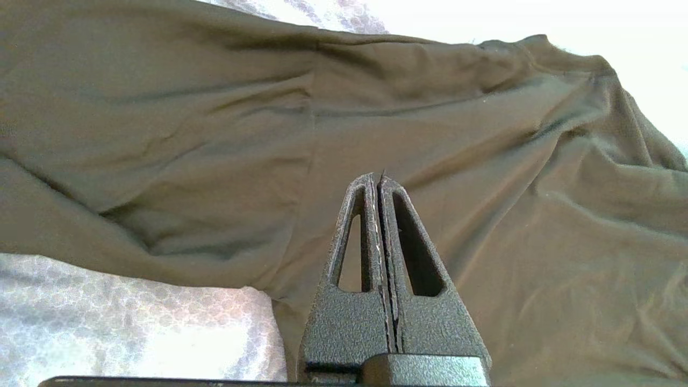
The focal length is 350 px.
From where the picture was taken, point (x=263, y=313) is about 0.218 m away.
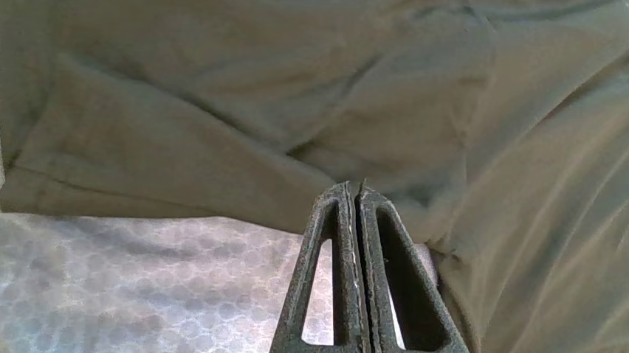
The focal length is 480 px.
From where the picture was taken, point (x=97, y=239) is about 0.176 m away.
